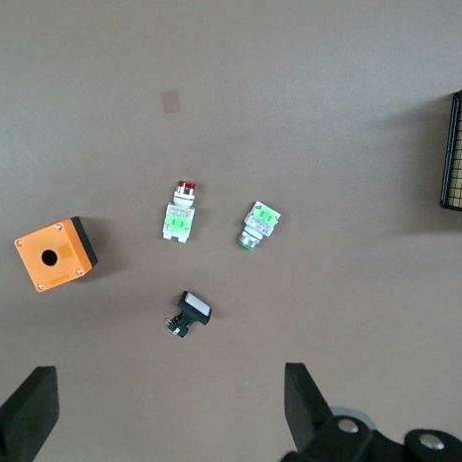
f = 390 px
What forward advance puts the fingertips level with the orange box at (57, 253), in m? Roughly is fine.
0.34 m.
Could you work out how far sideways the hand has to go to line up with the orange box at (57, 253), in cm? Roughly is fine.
17 cm to the left.
